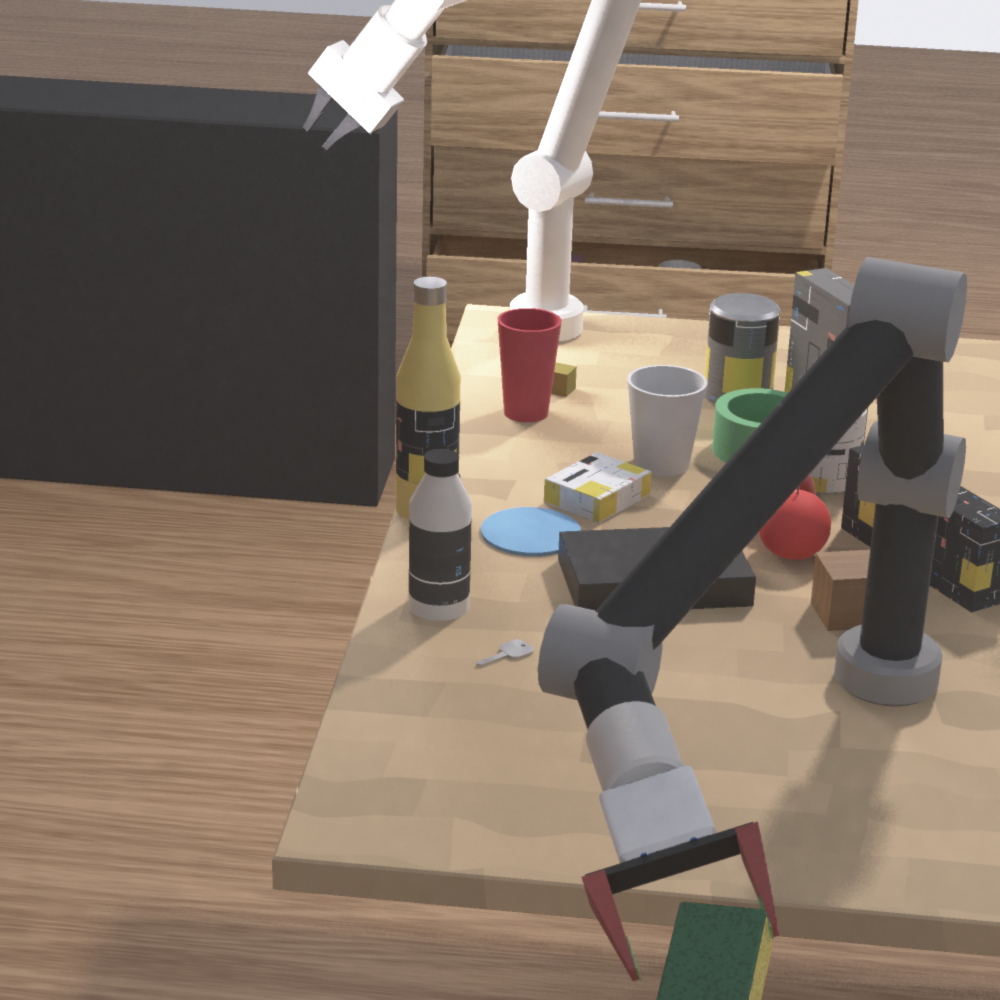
Relative to the camera, the cup @ column 527, row 361 is deeper than the key @ column 509, row 652 by 40 centimeters.
The range from the camera to the bottle @ column 425, row 391 is 205 centimeters.
The distance from the camera to the coaster @ column 526, row 530 is 209 centimeters.
From the lens, the spot at pixel column 19, row 682 is about 313 centimeters away.
Of the pair the spot at pixel column 827, row 577 and the spot at pixel column 401, row 353, the one farther out is the spot at pixel column 401, row 353.
The straight-line distance between the bottle @ column 425, row 391 and the key @ column 509, row 652 is 29 centimeters.
The spot at pixel column 249, row 112 sits 344 centimeters from the camera.
